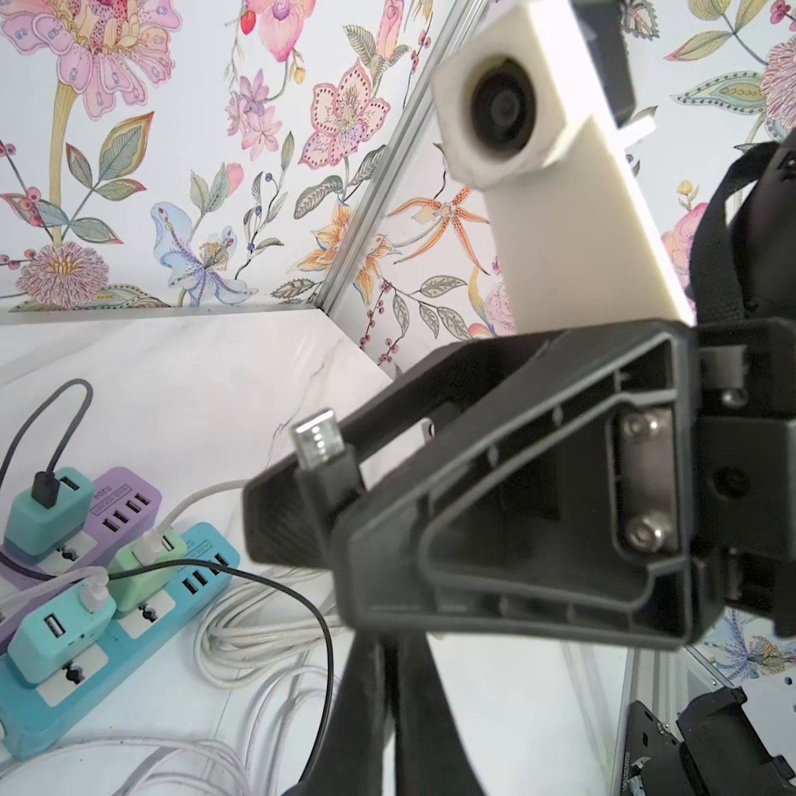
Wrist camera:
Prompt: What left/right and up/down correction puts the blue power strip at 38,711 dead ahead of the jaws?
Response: left 19.2 cm / down 16.7 cm

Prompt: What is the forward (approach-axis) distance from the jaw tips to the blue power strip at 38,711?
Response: 7.9 cm

